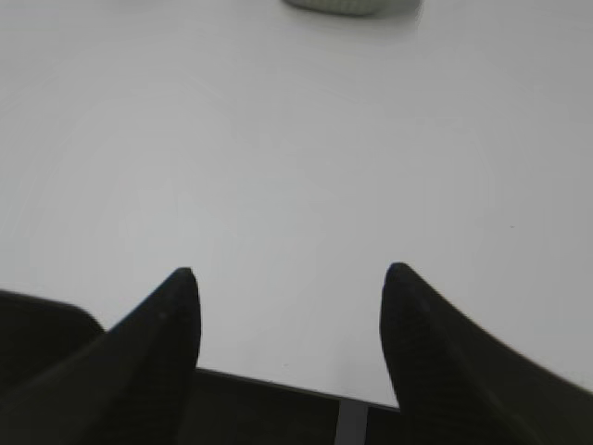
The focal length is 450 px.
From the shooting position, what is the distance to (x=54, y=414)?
0.202 feet

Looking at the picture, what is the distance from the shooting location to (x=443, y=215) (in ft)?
1.265

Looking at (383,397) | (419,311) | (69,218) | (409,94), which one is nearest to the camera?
(419,311)

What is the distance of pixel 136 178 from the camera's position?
0.385m

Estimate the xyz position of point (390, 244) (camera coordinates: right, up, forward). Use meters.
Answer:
(0.075, -0.032, 0.369)

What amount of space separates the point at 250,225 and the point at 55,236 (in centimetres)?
15.0

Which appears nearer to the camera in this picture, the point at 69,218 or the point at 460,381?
the point at 460,381

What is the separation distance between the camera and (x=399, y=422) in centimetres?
31.1

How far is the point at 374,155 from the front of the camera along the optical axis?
0.413 metres

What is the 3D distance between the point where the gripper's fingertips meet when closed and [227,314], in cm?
22.3

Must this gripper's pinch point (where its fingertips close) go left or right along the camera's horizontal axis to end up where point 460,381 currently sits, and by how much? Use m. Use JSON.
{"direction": "right", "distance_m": 0.027}

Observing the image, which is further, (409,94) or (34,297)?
(409,94)

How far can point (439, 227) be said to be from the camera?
379 millimetres

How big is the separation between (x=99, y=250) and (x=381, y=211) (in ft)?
0.744

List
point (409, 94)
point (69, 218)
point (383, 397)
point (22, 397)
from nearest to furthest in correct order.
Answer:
point (22, 397) → point (383, 397) → point (69, 218) → point (409, 94)

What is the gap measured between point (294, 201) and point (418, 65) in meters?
0.212

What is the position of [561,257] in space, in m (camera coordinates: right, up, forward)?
(0.214, -0.042, 0.373)

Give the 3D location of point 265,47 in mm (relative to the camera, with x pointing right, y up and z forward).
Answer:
(-34, 163, 473)

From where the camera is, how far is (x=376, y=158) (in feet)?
1.348

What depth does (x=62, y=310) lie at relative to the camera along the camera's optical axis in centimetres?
32.8

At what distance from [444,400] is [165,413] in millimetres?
53

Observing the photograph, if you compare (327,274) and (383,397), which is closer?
(383,397)

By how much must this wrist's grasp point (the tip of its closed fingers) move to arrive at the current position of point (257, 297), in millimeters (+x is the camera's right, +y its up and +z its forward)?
(-30, -43, 219)

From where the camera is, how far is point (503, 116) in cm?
44.6

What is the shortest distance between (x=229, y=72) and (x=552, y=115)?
321 mm

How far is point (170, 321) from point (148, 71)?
1.325 feet

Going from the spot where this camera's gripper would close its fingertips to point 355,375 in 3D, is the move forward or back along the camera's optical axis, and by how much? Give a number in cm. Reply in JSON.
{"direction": "forward", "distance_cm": 19.5}
